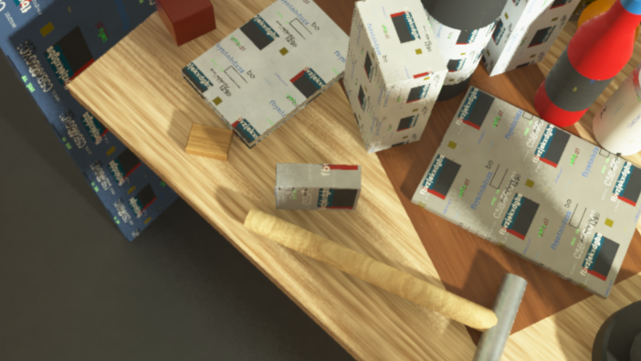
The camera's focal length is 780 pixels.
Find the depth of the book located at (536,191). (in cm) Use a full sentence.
The book located at (536,191) has a depth from the camera of 86.8 cm.
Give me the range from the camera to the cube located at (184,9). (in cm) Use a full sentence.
From where the picture was taken, the cube located at (184,9) is about 88.2 cm away.
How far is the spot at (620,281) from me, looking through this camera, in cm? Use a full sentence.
The depth at the spot at (620,281) is 84.5 cm.
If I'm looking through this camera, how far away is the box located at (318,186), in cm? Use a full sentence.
The camera sees the box located at (318,186) at a depth of 79.2 cm.
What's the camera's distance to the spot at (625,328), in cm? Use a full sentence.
The depth of the spot at (625,328) is 79.2 cm.
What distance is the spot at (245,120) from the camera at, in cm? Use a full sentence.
The camera's distance to the spot at (245,120) comes out to 87.5 cm.
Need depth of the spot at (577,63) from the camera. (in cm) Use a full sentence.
The spot at (577,63) sits 79.6 cm from the camera.
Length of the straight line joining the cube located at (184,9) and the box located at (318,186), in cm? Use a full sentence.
The straight-line distance between the cube located at (184,9) and the box located at (318,186) is 26.4 cm.
